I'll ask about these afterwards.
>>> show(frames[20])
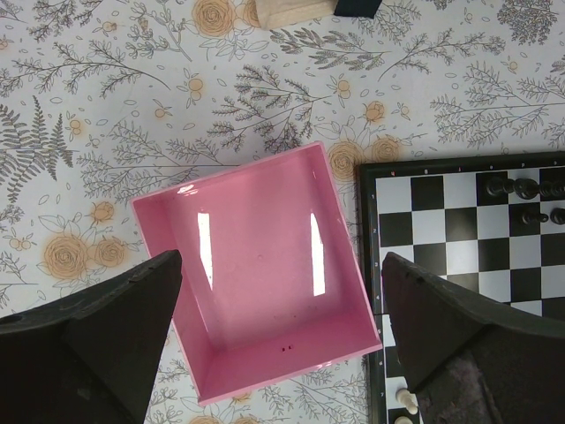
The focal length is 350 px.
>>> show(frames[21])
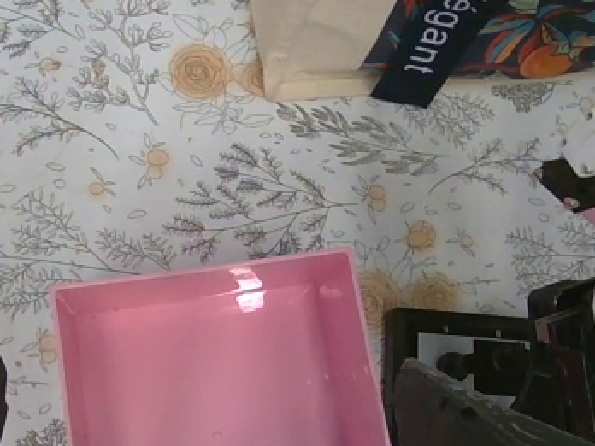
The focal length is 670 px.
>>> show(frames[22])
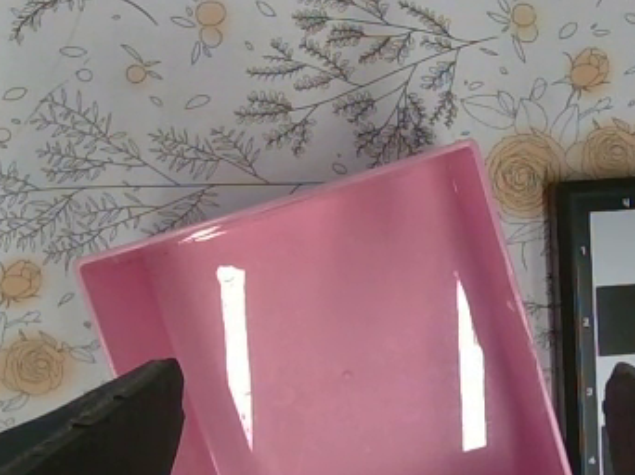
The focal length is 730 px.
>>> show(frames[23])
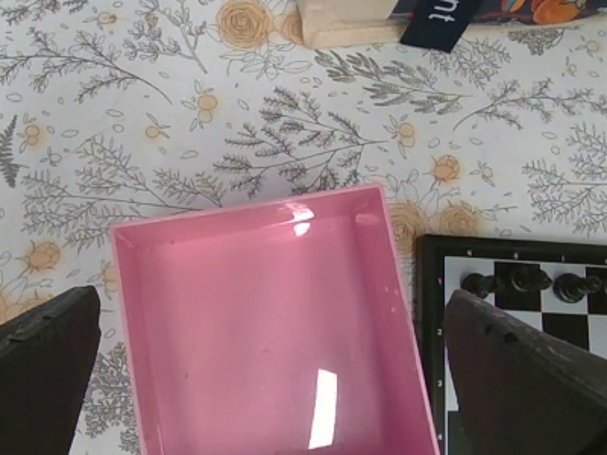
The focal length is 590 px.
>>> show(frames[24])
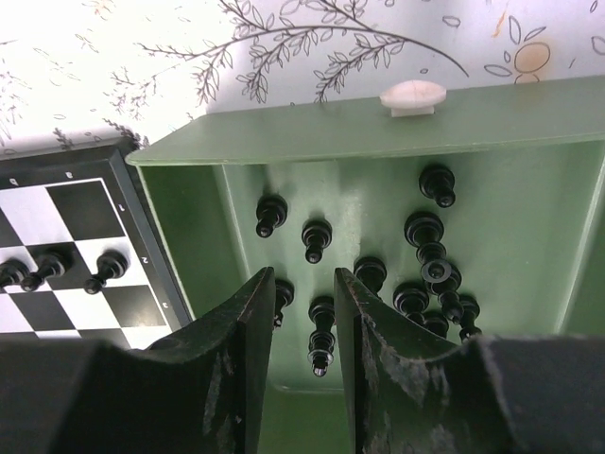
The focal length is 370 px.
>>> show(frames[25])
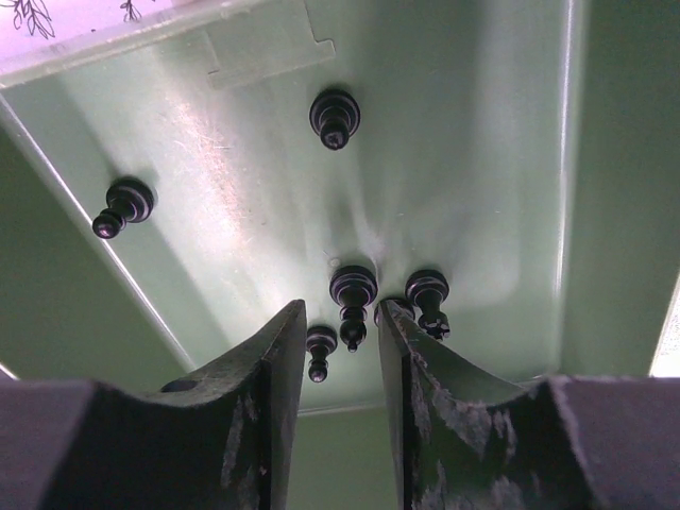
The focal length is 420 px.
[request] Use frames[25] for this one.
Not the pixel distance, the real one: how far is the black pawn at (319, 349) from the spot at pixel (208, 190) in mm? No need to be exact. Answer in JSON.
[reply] {"answer_mm": 83}
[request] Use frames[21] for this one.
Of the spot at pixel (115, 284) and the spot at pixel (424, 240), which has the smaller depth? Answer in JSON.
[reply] {"answer": "spot at pixel (115, 284)"}
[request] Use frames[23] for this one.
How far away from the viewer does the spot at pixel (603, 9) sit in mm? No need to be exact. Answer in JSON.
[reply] {"answer_mm": 379}
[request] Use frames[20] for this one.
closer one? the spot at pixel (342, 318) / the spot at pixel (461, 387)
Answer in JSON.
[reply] {"answer": "spot at pixel (461, 387)"}
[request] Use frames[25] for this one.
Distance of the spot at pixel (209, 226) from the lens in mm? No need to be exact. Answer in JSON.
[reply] {"answer_mm": 158}
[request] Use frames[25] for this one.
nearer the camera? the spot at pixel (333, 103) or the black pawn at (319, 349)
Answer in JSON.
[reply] {"answer": "spot at pixel (333, 103)"}
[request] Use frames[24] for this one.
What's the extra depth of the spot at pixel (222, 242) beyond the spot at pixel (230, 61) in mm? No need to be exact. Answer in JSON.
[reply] {"answer_mm": 29}
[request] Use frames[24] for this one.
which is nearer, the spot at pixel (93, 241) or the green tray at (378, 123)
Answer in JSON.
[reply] {"answer": "green tray at (378, 123)"}
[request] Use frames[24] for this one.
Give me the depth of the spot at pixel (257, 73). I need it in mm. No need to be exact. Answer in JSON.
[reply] {"answer_mm": 159}
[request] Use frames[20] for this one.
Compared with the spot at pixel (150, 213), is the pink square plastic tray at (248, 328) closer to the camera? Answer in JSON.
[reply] {"answer": false}
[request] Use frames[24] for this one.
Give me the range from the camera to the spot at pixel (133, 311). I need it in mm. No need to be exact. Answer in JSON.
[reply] {"answer_mm": 218}
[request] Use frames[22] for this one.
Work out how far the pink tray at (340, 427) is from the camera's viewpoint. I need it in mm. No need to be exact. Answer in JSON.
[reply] {"answer_mm": 328}
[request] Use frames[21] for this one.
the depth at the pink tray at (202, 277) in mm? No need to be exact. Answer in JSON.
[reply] {"answer_mm": 334}
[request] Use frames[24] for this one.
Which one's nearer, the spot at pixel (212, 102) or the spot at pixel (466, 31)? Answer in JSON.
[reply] {"answer": "spot at pixel (466, 31)"}
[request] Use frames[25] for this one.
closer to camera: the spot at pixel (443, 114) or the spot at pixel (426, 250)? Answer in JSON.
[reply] {"answer": "spot at pixel (443, 114)"}
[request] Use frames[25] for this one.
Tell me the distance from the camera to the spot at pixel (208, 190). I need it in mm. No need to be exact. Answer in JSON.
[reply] {"answer_mm": 149}
